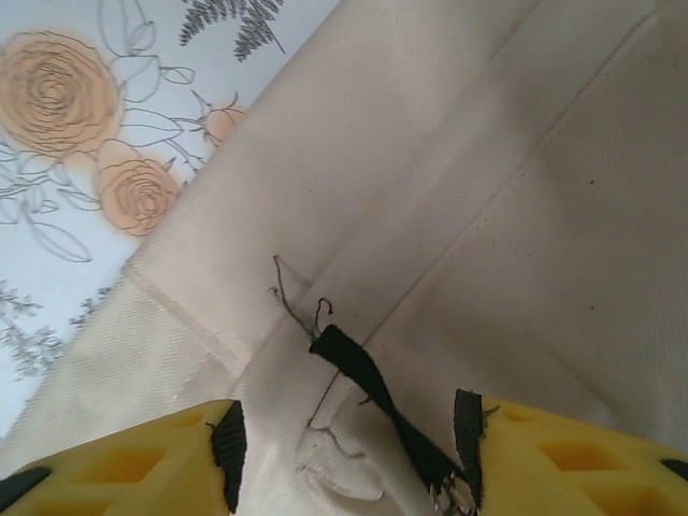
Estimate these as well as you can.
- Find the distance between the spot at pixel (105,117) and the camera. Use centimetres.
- 14.1 cm
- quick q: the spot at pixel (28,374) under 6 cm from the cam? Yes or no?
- no
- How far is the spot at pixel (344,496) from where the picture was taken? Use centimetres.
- 12.2 cm
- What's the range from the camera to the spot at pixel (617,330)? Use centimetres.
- 10.9 cm
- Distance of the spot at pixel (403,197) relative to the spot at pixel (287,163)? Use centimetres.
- 3.9 cm
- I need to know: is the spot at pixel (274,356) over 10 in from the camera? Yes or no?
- no
